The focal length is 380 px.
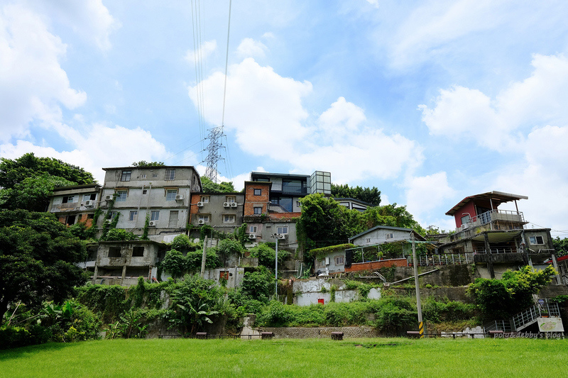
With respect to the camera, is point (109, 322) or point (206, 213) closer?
point (109, 322)

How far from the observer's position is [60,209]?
47.6 m

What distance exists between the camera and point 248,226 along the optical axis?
45.7m

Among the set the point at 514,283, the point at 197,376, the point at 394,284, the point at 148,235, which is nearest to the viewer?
the point at 197,376

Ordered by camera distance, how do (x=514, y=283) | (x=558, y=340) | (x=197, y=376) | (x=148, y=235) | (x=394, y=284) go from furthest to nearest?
(x=148, y=235)
(x=394, y=284)
(x=514, y=283)
(x=558, y=340)
(x=197, y=376)

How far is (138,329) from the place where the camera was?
96.1 feet

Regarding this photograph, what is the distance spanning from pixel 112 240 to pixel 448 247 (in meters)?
36.5

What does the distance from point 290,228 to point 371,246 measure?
11.2 m

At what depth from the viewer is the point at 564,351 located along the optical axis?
16422 mm

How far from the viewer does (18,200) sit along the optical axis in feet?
148

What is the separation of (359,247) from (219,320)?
15601 mm

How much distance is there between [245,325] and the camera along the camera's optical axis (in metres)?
29.0

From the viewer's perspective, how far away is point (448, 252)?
130ft

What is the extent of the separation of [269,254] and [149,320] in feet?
44.9

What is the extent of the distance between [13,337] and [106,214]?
85.5ft

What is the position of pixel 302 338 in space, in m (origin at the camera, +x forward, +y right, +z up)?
(25.84, 1.24, -10.23)

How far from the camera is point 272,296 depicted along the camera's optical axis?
34.2 m

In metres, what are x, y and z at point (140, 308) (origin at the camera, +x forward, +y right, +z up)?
(30.45, -11.56, -9.65)

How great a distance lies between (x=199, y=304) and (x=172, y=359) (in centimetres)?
1232

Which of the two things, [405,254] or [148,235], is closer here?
[405,254]

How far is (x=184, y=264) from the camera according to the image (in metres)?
36.5

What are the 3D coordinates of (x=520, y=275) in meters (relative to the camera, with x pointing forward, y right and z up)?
(27.83, 17.35, -6.37)

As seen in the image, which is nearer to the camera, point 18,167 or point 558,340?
point 558,340
